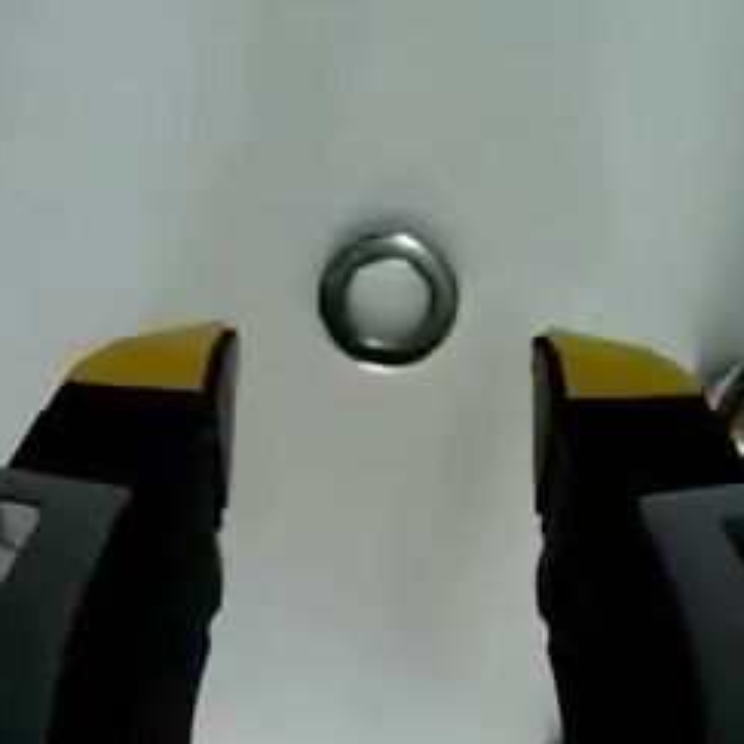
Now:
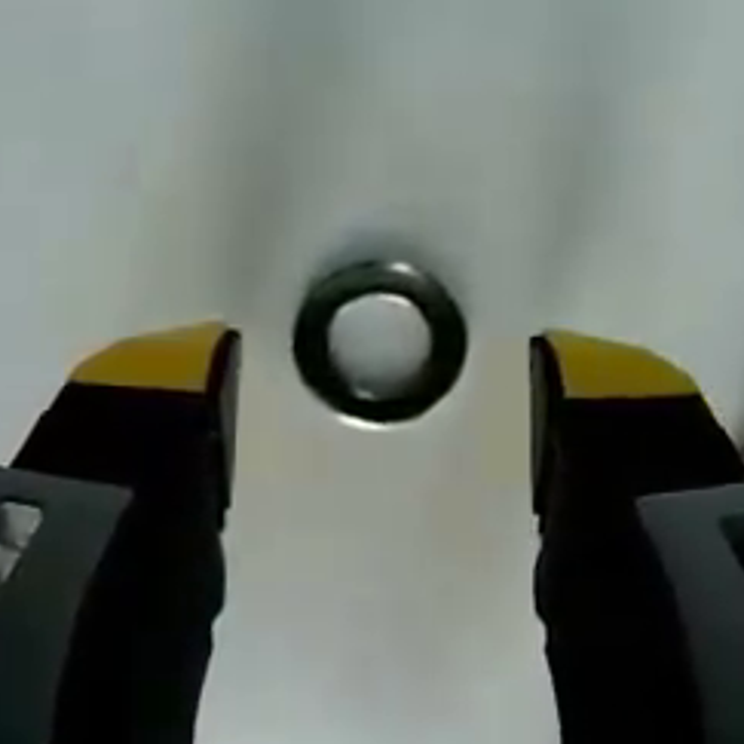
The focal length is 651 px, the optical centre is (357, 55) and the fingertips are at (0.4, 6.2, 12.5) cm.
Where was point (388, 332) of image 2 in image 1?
[394, 290]
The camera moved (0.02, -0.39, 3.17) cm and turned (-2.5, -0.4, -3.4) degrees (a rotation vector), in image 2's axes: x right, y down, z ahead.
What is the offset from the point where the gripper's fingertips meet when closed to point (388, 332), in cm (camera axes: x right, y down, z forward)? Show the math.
Same point in image 1: (394, 290)
Lens distortion: noticeable, but triangulation still works here
Corrected for the turn = (394, 290) rotated by (2.5, 0.4, 3.4) degrees = (385, 260)
Shift in y = 260 - 332 = -72 px
Pixels from centre = 260 - 55 = 205 px
Depth = (focal length * move down - pixels from centre * move ahead) / shift = (651 * (-0.39) - 205 * 3.17) / (-72) = (-253.89 - 649.85) / (-72) = -903.74 / (-72) = 12.6 cm
Right of the camera ≈ 0.6 cm
Down from the camera ≈ 5.7 cm
From the fingertips = (right, down, depth) - fingertips = (0.6, 5.7, 12.6) - (0.4, 6.2, 12.5) = (0.2, -0.5, 0.1) cm
Is that point where the fingertips would close? yes
